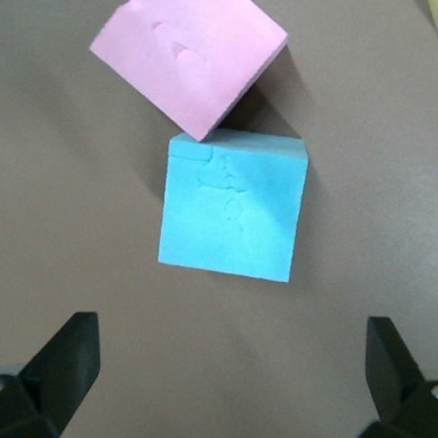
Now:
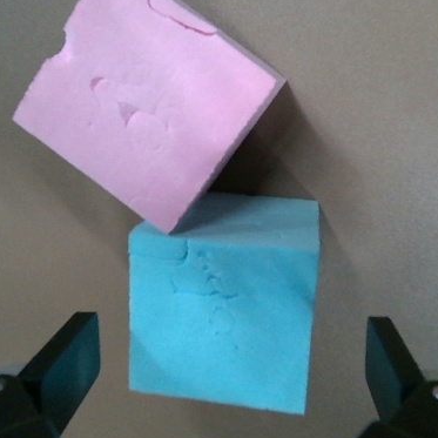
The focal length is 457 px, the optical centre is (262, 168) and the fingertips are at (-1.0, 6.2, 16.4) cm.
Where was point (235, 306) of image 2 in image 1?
[244, 198]
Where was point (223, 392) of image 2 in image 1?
[229, 264]
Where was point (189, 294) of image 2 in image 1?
[211, 187]
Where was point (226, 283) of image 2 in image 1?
[238, 181]
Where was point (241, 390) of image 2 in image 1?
[243, 262]
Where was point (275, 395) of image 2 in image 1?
[268, 267]
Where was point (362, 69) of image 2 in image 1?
[343, 40]
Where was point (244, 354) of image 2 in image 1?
[248, 234]
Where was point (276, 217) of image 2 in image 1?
[274, 144]
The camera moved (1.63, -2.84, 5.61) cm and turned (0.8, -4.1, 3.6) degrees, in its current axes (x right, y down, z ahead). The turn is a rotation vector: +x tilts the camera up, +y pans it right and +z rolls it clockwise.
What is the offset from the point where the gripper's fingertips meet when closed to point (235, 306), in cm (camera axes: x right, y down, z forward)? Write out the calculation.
In image 1: (244, 198)
Lens distortion: small
Corrected for the turn = (244, 198) rotated by (-0.8, 4.1, -3.6) degrees = (279, 204)
Disparity in y = 204 − 306 = -102 px
Pixels from centre = 204 − 168 = 36 px
Depth = (focal length × move down − pixels from centre × move ahead) ÷ disparity = (457 × (-2.84) − 36 × 5.61) ÷ (-102) = (-1297.88 − 201.96) ÷ (-102) = -1499.84 ÷ (-102) = 14.7 cm
Right of the camera = (x − centre x) × depth ÷ focal length = (235 − 262) × 14.7 ÷ 457 = -0.9 cm
Down from the camera = (y − centre y) × depth ÷ focal length = (306 − 168) × 14.7 ÷ 457 = 4.4 cm
From the fingertips = (right, down, depth) − fingertips = (-0.9, 4.4, 14.7) − (-1.0, 6.2, 16.4) = (0.1, -1.8, -1.7) cm
Between the fingers? no
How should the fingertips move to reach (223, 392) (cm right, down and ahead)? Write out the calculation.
In image 1: (229, 264)
Lens distortion: small
Corrected for the turn = (229, 264) rotated by (-0.8, 4.1, -3.6) degrees = (268, 271)
Disparity in y = 271 − 392 = -121 px
Pixels from centre = 271 − 168 = 103 px
Depth = (focal length × move down − pixels from centre × move ahead) ÷ disparity = (457 × (-2.84) − 103 × 5.61) ÷ (-121) = (-1297.88 − 577.83) ÷ (-121) = -1875.71 ÷ (-121) = 15.5 cm
Right of the camera = (x − centre x) × depth ÷ focal length = (223 − 262) × 15.5 ÷ 457 = -1.3 cm
Down from the camera = (y − centre y) × depth ÷ focal length = (392 − 168) × 15.5 ÷ 457 = 7.6 cm
From the fingertips = (right, down, depth) − fingertips = (-1.3, 7.6, 15.5) − (-1.0, 6.2, 16.4) = (-0.3, 1.4, -0.9) cm
Between the fingers? maybe
